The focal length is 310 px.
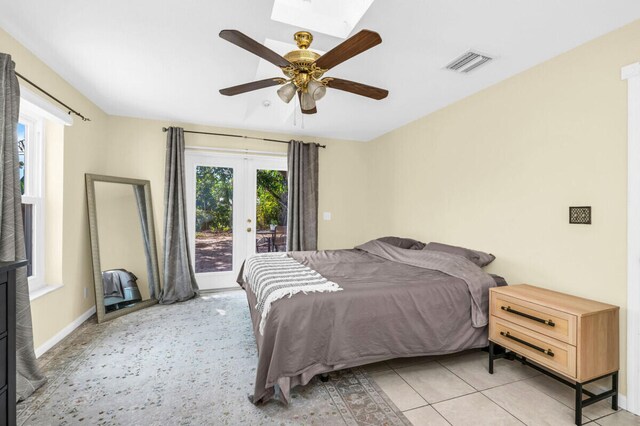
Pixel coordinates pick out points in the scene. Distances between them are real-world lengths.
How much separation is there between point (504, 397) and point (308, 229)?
3222mm

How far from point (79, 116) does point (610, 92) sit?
14.9ft

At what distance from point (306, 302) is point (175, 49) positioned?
2.17m

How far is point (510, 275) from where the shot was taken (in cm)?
282

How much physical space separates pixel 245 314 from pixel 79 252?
1872mm

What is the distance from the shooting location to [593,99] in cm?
221

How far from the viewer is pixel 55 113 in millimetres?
2648

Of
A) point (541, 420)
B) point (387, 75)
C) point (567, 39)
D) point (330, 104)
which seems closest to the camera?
point (541, 420)

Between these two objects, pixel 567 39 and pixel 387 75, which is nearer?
pixel 567 39

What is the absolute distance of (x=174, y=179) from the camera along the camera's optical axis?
4.16m

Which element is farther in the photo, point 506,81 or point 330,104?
point 330,104

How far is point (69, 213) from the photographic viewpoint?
3.09 meters

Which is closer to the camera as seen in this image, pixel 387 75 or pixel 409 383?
pixel 409 383

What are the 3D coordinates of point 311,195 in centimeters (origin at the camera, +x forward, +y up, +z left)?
(484, 27, 13)

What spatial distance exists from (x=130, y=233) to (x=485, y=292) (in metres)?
4.14

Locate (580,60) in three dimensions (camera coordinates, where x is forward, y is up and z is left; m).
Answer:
(2.29, 1.12, -1.92)

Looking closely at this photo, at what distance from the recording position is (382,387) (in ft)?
7.14

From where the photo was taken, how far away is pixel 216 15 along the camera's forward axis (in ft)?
6.54

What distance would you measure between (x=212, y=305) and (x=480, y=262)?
3.12m

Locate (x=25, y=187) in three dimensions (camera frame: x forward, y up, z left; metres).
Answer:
(2.69, 0.22, 2.54)

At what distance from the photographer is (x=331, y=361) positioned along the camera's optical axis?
6.77 ft

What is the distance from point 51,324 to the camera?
109 inches

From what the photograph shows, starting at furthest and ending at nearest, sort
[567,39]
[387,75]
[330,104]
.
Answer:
[330,104]
[387,75]
[567,39]
